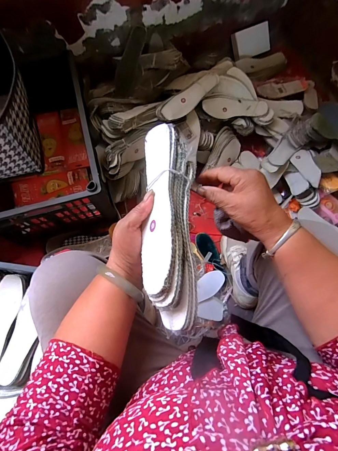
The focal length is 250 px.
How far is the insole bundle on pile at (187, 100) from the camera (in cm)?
80.7
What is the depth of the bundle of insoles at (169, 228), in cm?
33.3
